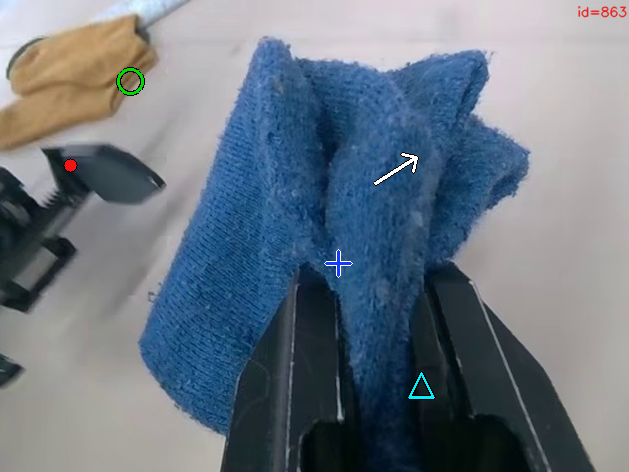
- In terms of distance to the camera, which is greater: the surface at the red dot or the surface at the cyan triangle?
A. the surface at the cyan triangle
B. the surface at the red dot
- B.
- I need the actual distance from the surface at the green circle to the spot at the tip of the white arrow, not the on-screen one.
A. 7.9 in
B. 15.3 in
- B.
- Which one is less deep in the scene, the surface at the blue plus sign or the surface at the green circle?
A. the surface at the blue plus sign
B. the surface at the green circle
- A.
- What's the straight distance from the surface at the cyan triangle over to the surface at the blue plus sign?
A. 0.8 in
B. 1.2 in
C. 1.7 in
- A.
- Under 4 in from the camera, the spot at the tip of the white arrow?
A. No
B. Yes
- B.
